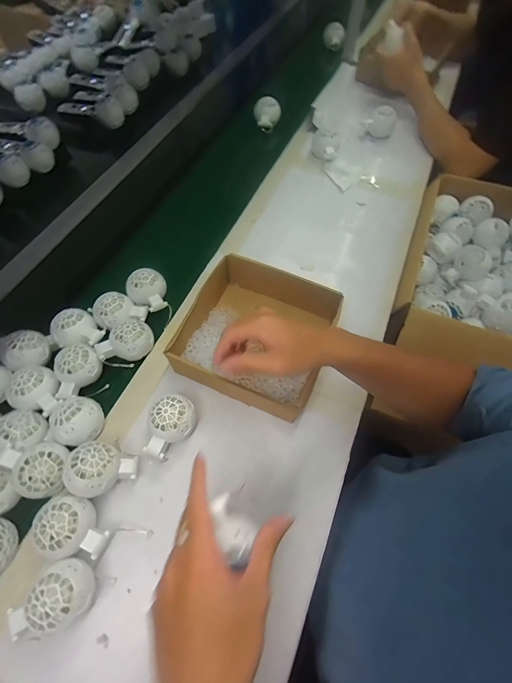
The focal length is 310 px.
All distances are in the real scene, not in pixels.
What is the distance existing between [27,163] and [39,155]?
0.029 metres

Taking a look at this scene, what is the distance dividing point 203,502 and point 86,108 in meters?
0.936

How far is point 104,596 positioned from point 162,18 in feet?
4.878

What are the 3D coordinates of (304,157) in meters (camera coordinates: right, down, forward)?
(0.109, -0.418, 0.705)

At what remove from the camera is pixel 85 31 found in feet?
2.985

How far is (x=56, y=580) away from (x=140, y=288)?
0.380 metres

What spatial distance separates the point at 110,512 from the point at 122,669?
152mm

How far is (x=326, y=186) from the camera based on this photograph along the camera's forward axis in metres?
0.685

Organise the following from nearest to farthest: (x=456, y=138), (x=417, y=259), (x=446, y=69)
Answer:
(x=417, y=259)
(x=456, y=138)
(x=446, y=69)

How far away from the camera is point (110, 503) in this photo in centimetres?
38.8

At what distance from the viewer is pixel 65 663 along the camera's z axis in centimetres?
32.6

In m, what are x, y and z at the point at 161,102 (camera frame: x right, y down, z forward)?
(-0.276, -0.701, 0.911)

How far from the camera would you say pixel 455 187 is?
2.252 feet

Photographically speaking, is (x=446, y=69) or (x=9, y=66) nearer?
(x=9, y=66)

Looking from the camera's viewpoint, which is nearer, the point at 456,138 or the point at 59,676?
the point at 59,676

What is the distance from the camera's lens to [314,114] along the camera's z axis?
76.0 centimetres

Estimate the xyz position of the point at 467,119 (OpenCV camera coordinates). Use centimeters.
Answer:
(73.2, -76.8, 107.4)

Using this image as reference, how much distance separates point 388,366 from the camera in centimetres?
37.2

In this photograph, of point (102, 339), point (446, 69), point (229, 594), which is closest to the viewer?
point (229, 594)

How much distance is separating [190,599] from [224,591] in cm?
2.4

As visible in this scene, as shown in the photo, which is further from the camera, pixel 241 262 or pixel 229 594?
pixel 241 262

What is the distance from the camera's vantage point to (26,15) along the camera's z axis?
1040 millimetres

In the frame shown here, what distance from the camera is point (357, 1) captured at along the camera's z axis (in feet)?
2.708
